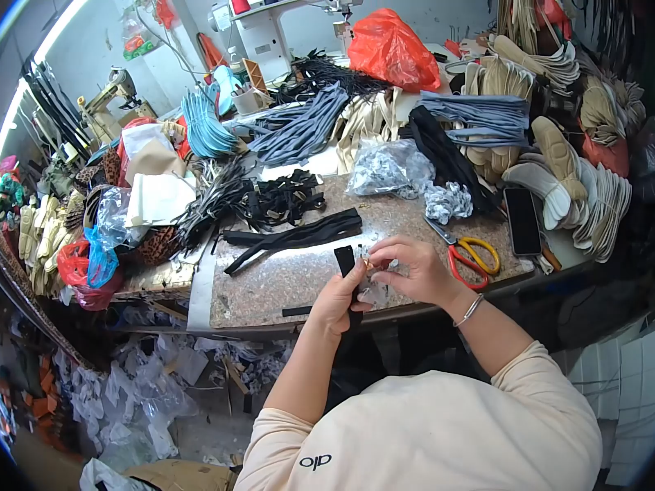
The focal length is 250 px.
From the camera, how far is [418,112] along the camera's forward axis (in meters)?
0.534

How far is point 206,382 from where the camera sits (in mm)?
1080

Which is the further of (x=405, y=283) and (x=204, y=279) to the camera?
(x=204, y=279)

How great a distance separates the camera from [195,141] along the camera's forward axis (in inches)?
26.95

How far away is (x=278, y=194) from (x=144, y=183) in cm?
42.8

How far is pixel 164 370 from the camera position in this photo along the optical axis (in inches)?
43.63

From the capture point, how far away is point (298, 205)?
0.553m

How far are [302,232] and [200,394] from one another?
123.6 centimetres

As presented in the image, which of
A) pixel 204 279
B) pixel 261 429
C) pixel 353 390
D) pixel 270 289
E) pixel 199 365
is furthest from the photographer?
pixel 199 365

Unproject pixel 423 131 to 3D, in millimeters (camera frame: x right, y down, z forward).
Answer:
(234, -277, 537)

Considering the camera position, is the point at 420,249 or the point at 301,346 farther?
the point at 301,346

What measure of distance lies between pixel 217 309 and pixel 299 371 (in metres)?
0.252

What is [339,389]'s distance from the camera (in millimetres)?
429

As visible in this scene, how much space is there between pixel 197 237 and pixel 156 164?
0.324 metres

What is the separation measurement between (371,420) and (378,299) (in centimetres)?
17.0

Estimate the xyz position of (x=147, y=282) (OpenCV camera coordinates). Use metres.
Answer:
(-0.517, 0.110, 0.583)

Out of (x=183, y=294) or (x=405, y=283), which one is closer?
(x=405, y=283)

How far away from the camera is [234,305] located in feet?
1.597

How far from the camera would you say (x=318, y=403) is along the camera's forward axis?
1.070 ft

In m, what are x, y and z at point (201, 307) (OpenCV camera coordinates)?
(-0.290, 0.145, 0.516)

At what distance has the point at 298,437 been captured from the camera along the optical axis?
0.256 metres

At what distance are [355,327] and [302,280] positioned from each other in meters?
0.183

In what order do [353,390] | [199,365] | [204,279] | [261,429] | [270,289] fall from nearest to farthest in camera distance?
[261,429] < [353,390] < [270,289] < [204,279] < [199,365]
